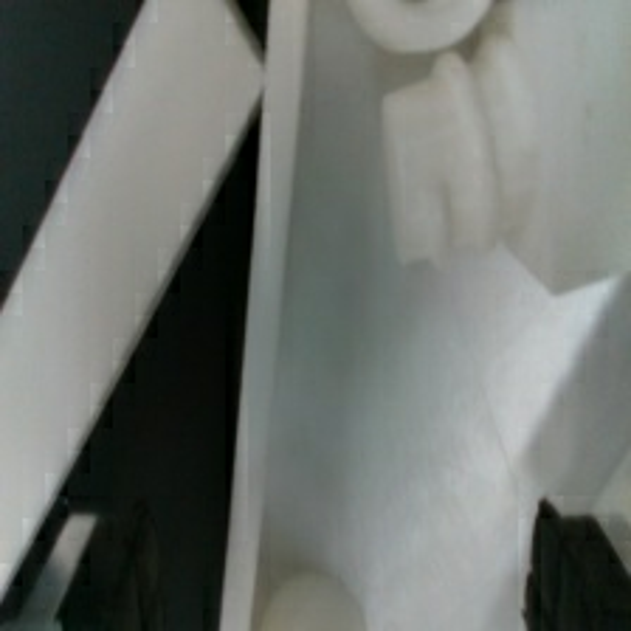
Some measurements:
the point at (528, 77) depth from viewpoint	3 inches
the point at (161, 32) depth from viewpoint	3 inches
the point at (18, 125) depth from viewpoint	4 inches
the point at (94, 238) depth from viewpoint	3 inches
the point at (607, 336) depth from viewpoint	5 inches
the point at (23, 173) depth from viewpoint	4 inches
